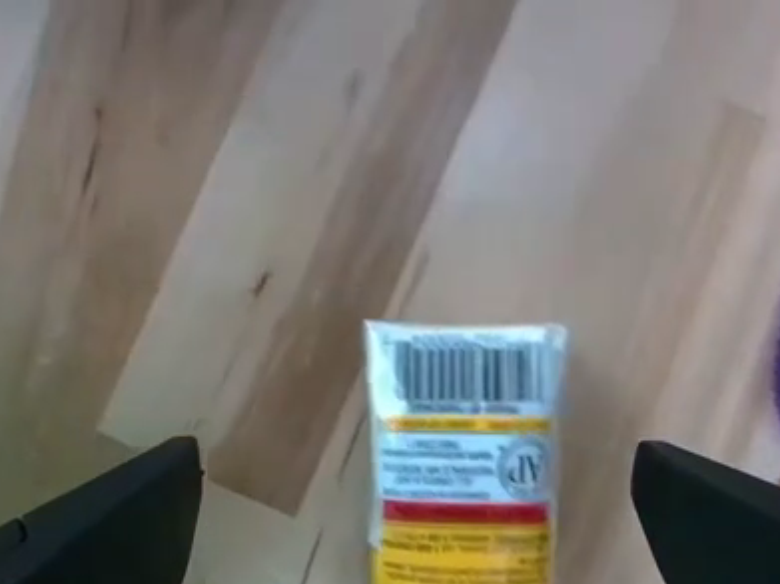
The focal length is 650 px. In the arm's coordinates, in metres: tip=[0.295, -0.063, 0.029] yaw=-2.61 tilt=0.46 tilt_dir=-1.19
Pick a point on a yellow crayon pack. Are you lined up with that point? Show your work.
Yellow crayon pack: pixel (461, 523)
Going straight down, the gripper lands at: (411, 474)
Offset right in the picture ~ 0.009 m
Offset up in the picture ~ -0.009 m
Picture right, in the arm's axes = (cos(yaw), sin(yaw)) = (cos(-2.61), sin(-2.61)) = (-0.862, -0.507)
Picture up, in the arm's axes = (-sin(yaw), cos(yaw)) = (0.507, -0.862)
Move = offset right * picture right + offset up * picture up = 0.009 * (-0.862, -0.507) + (-0.009) * (0.507, -0.862) = (-0.012, 0.003) m
Goal = tip + move = (0.295, -0.063) + (-0.012, 0.003) = (0.283, -0.060) m
Length of the move = sqrt((-0.012)**2 + 0.003**2) = 0.012 m
Lined up (within 0.02 m)? 0.012 < 0.02, so yes
